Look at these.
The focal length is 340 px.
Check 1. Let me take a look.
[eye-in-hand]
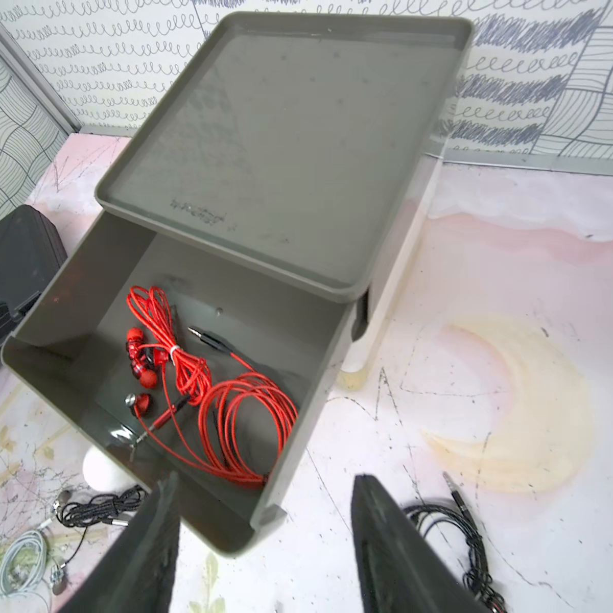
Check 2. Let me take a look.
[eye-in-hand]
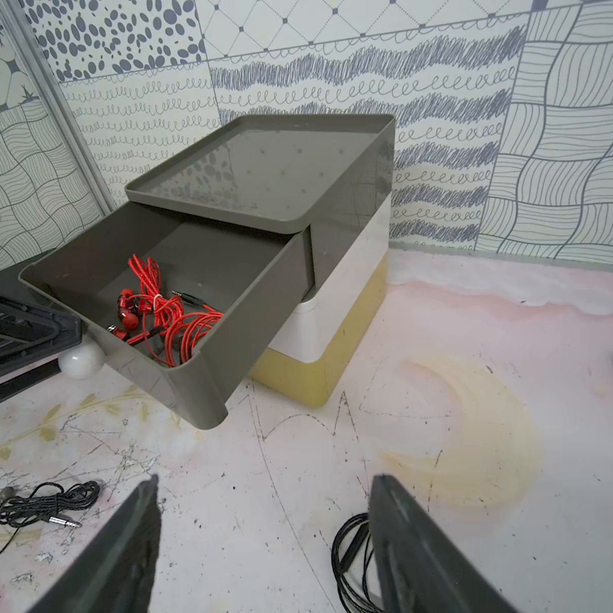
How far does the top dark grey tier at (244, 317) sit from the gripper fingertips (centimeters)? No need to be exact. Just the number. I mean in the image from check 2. 12
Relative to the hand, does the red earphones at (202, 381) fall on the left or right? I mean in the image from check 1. left
